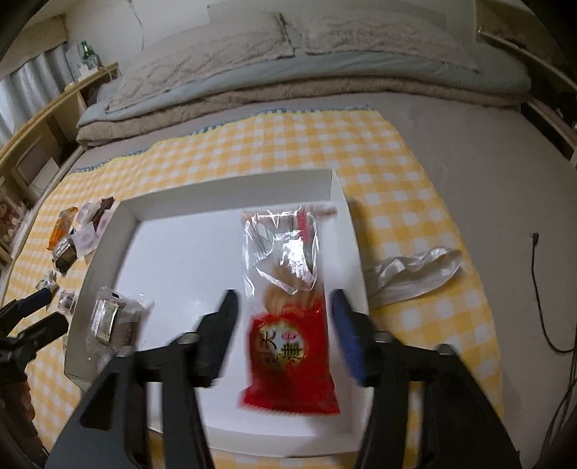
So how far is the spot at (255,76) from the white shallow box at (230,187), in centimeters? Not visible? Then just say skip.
48.5
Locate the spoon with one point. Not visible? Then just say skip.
skip
